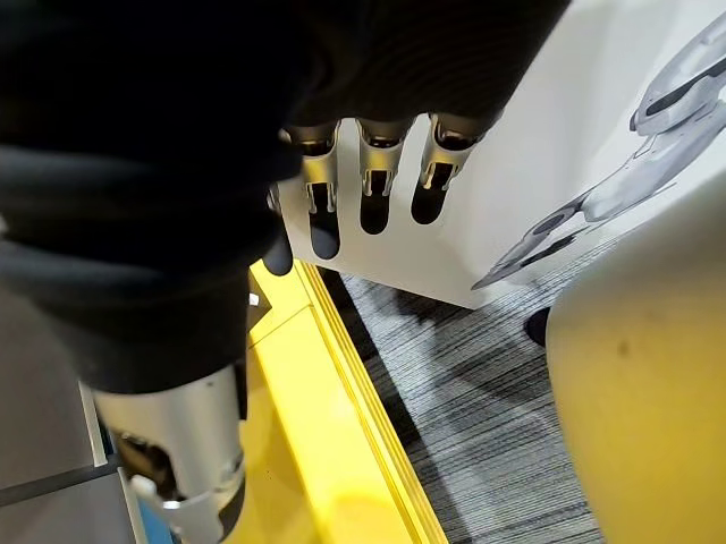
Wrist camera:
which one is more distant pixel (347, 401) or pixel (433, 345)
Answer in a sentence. Pixel (433, 345), it's more distant.
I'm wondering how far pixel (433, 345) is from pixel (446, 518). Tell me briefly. ~11.5 inches
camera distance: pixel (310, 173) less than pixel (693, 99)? yes
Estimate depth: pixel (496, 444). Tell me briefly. Roughly 21.4 inches from the viewpoint.
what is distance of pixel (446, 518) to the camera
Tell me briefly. Looks like 22.7 inches.
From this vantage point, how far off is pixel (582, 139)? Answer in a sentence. It's 8.1 inches away.
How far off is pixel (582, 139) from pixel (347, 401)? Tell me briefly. Roughly 14.7 inches.
